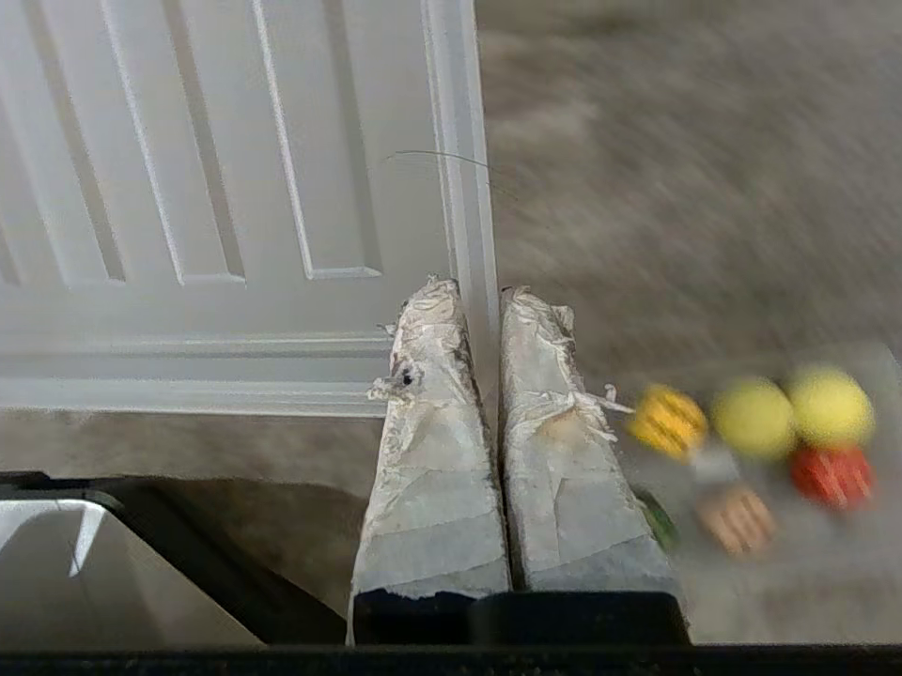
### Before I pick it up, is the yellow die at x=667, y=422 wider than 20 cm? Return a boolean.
False

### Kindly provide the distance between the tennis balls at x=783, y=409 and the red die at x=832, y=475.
Roughly 7.4 cm

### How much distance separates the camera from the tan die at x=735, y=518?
Roughly 54.3 cm

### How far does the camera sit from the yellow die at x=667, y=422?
Roughly 54.6 cm

